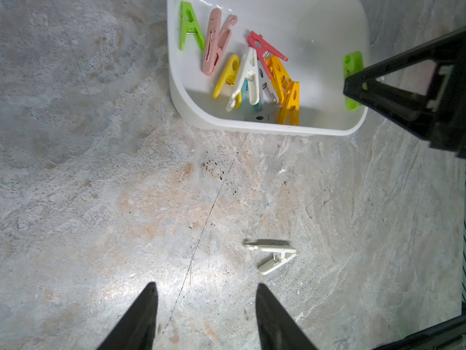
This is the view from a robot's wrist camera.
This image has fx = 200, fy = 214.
How deep is the white clothespin located at 283,253 relative to the fingertips, in the gripper's pointing direction? 5 inches
For a straight-on approach to the yellow clothespin located at 290,106, what lateral and vertical repositioning does the gripper need first? 4 inches to the right, then 2 inches up
Distance the end effector must still advance to draw level with the yellow clothespin located at 290,106? 8 inches
Should the end effector go left or right so it's aligned with the white clothespin located at 283,253? Right
